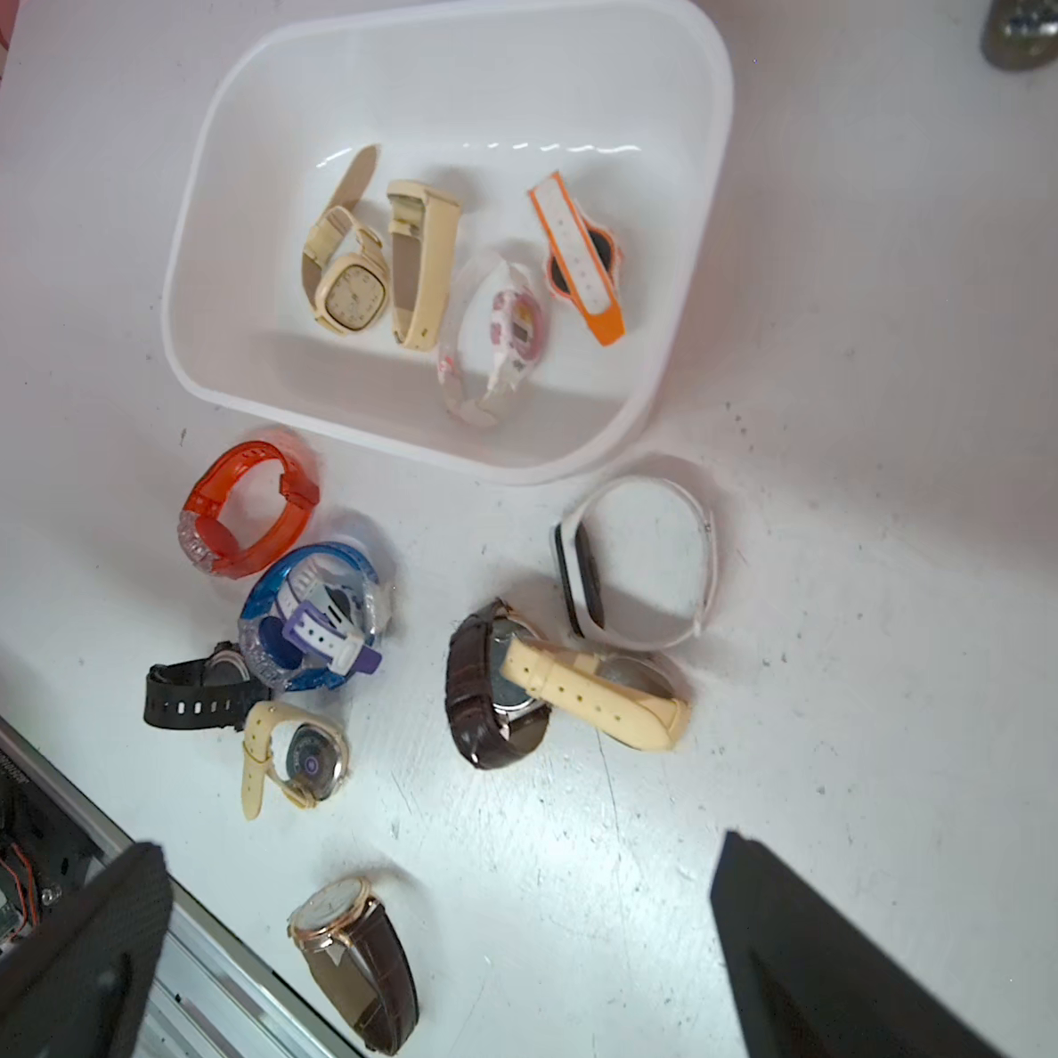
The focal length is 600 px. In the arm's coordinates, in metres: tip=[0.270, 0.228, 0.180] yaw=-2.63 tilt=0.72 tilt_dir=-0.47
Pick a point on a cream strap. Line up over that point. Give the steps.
Cream strap: at (547, 694)
Spot straight below the gripper: (614, 729)
Error right in the image ≈ -0.023 m
Error up in the image ≈ 0.010 m
Image right, in the arm's axes = (cos(yaw), sin(yaw)) = (cos(-2.63), sin(-2.63)) = (-0.872, -0.490)
Image up, in the arm's axes = (-sin(yaw), cos(yaw)) = (0.490, -0.872)
Move = error right · image right + error up · image up = -0.023 · (-0.872, -0.490) + 0.010 · (0.490, -0.872) = (0.025, 0.003) m
Target = tip + move = (0.270, 0.228) + (0.025, 0.003) = (0.295, 0.231) m
Length of the move = √(0.025² + 0.003²) = 0.025 m
Lined up before moving (within 0.02 m)? 0.025 ≥ 0.02, so no
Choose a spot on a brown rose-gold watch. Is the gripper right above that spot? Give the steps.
Brown rose-gold watch: at (354, 961)
Spot straight below the gripper: (614, 729)
Error right in the image ≈ -0.121 m
Error up in the image ≈ -0.110 m
Image right, in the arm's axes = (cos(yaw), sin(yaw)) = (cos(-2.63), sin(-2.63)) = (-0.872, -0.490)
Image up, in the arm's axes = (-sin(yaw), cos(yaw)) = (0.490, -0.872)
Move = error right · image right + error up · image up = -0.121 · (-0.872, -0.490) + (-0.110) · (0.490, -0.872) = (0.052, 0.155) m
Target = tip + move = (0.270, 0.228) + (0.052, 0.155) = (0.322, 0.383) m
Length of the move = √(0.052² + 0.155²) = 0.163 m
Lined up (within 0.02 m)? 0.163 ≥ 0.02, so no
